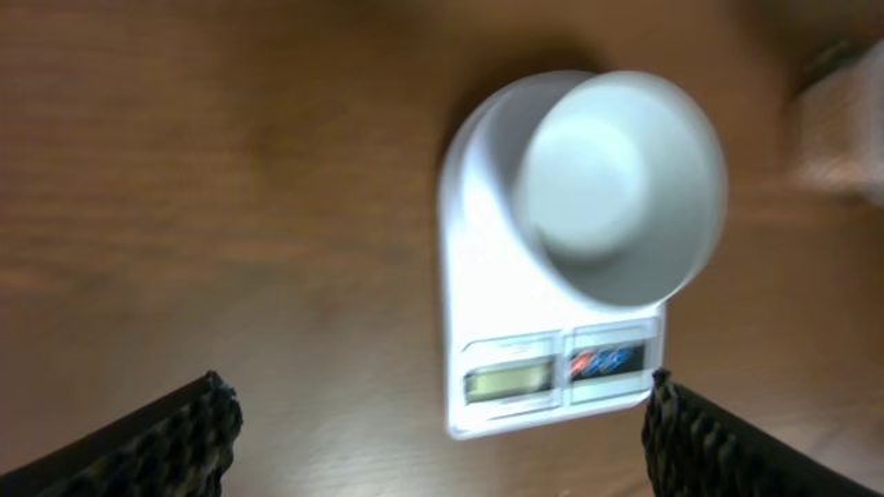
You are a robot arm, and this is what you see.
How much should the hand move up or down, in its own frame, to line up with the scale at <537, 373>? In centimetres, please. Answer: down by 12.9 cm
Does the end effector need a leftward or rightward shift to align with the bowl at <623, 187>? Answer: right
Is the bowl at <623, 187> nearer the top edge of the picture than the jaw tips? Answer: yes
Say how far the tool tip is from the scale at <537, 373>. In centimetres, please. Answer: ~21.1 cm
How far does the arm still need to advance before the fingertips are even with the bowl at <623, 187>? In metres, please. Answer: ~0.197 m
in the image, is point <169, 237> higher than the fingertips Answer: yes
